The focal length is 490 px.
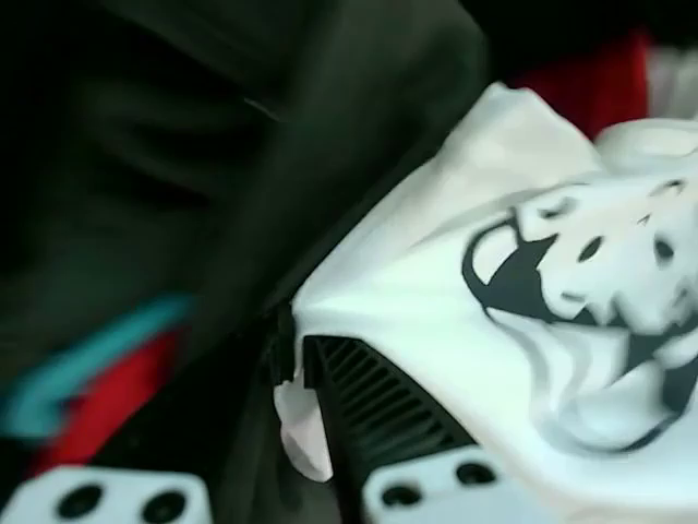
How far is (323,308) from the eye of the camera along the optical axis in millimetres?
140

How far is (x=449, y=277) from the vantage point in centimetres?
15.2

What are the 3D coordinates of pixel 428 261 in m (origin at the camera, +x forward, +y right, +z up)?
(0.151, 0.025, 0.000)

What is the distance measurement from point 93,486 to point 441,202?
121mm

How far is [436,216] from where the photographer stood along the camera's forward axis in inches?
6.21

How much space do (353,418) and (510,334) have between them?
0.251 ft

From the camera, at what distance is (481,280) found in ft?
0.506

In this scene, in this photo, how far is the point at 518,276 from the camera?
0.513 feet

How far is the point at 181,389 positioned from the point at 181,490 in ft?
0.093

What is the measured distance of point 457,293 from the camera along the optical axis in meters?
0.152

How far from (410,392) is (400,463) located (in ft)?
0.067

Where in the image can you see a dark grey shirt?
(219, 141)

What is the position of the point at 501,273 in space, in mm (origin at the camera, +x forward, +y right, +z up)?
(156, 48, -3)

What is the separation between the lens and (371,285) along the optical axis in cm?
14.6

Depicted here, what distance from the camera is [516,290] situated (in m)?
0.156
